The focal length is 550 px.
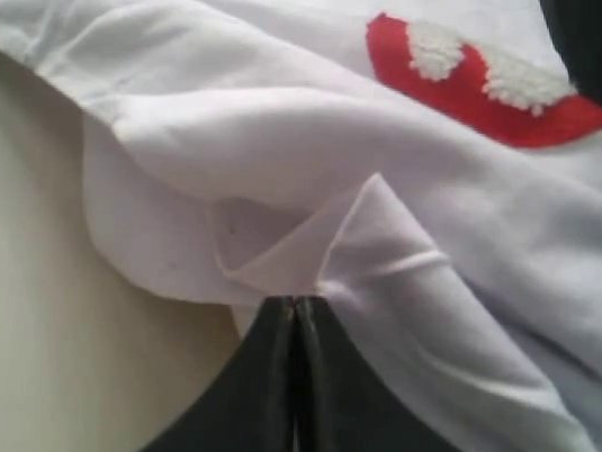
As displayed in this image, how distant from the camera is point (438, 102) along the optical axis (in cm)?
13.7

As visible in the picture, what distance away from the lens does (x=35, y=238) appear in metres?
0.194

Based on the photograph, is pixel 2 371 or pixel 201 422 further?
pixel 2 371

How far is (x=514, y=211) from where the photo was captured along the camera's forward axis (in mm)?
118

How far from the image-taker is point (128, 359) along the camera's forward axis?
0.181 m

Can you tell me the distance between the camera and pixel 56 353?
177 mm

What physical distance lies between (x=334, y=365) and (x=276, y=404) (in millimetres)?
14

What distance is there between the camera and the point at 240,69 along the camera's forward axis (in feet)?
0.475

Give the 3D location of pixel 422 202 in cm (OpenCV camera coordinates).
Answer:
(2.7, -0.5, 12.4)

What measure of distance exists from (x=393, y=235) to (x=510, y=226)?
0.024 meters

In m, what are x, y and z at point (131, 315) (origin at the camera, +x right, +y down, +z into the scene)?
(-0.057, 0.030, 0.188)

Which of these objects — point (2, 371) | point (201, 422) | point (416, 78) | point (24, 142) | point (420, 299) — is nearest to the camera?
point (201, 422)

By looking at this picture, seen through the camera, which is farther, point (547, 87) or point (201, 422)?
point (547, 87)

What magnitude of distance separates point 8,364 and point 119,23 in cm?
10.9

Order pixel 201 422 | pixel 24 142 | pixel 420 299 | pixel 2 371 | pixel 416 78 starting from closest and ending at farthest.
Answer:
1. pixel 201 422
2. pixel 420 299
3. pixel 416 78
4. pixel 2 371
5. pixel 24 142

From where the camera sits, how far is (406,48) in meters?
0.143

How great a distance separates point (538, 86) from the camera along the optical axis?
0.438 ft

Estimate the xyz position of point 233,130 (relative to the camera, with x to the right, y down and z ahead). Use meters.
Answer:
(-0.016, -0.022, 0.128)

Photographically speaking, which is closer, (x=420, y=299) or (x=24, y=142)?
(x=420, y=299)

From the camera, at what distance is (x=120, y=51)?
163 mm

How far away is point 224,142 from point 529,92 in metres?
0.074

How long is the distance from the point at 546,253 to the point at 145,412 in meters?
0.125
